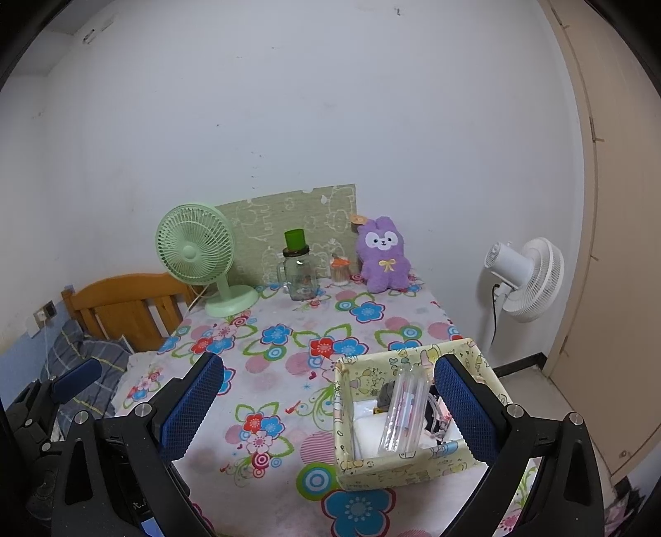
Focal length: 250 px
Operator: Guess how far pixel (x=141, y=338) is from the lens.
Robot: 88.2 centimetres.
Operator: Guess how far pixel (x=267, y=79) is from the lens.
Robot: 55.5 centimetres.
Operator: Guess how far pixel (x=165, y=182) is from the lens.
Robot: 66.6 centimetres.
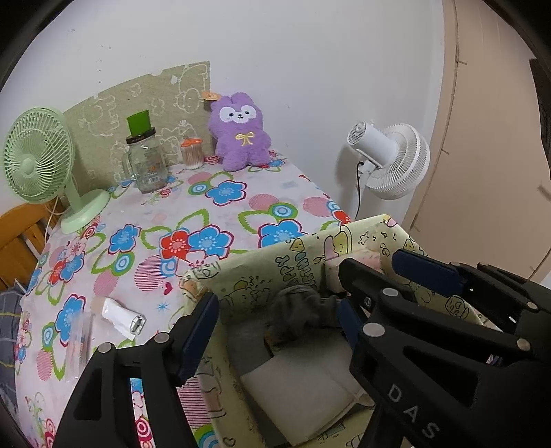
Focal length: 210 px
Operator: Guess how far pixel (x=431, y=126) is from the lens.
Robot: 78.0 centimetres.
Operator: Guess how far pixel (x=172, y=153) is from the lens.
Robot: 50.7 centimetres.
Operator: Guess how far pixel (x=298, y=368) is from the lens.
Robot: 13.0 centimetres.
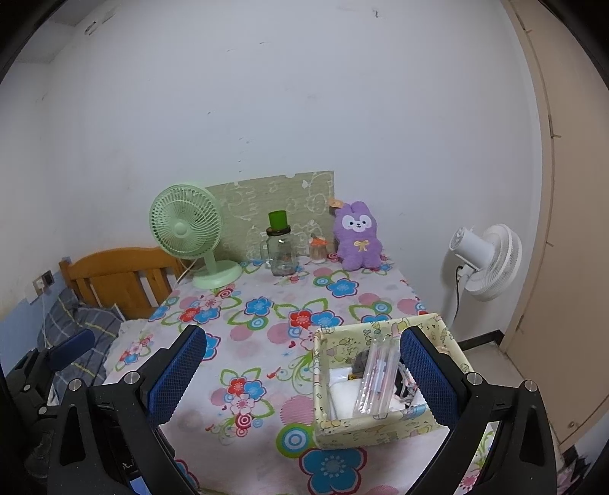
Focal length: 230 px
Operator: Guess how far pixel (x=437, y=265) is from the lens.
Robot: 83.8 centimetres.
Operator: Guess how far pixel (x=267, y=127) is from the lens.
Robot: 64.7 centimetres.
Operator: Guess how far pixel (x=386, y=182) is from the lens.
Robot: 71.7 centimetres.
